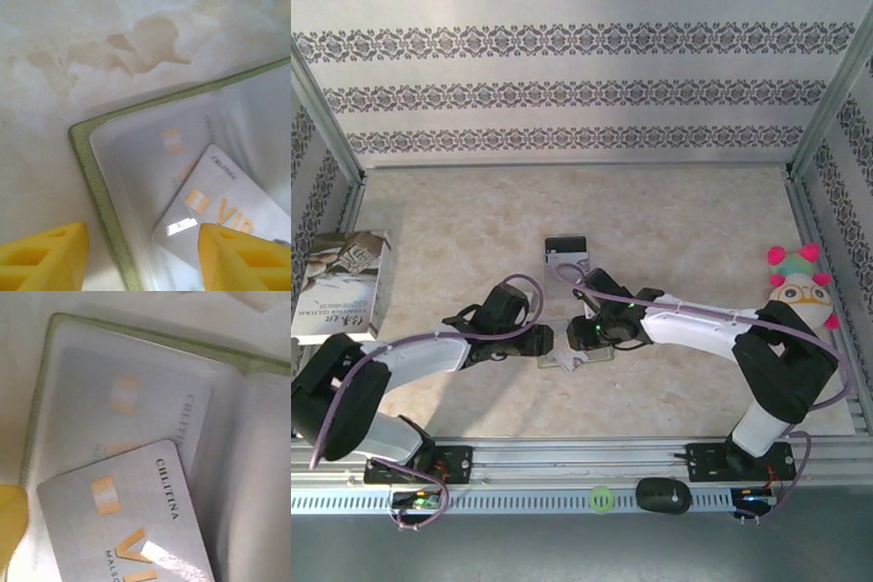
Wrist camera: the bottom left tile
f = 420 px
Q1. Depth to the silver VIP credit card seen at 138,552, please. Round it. Write numbers in words.
A1. five inches

Q2. Tell me the distance between the camera and pixel 234,426. Round it. Write numbers in words.
A2. five inches

Q3. Which has more distance from the camera: pixel 215,580 or pixel 46,489?
A3. pixel 46,489

Q4. How far off is the silver VIP credit card seen at 138,552 from pixel 234,426? Round it. Write numbers in words.
A4. two inches

Q5. How far apart, point to point, are pixel 46,489 and pixel 19,303? Round it. Write numbers in words.
A5. three inches

Q6. What depth would a depth sensor at the camera report for pixel 65,391? Round it. Write numbers in words.
A6. six inches

Q7. Could you estimate how far pixel 19,303 is from the camera? Round it. Write numbers in words.
A7. six inches

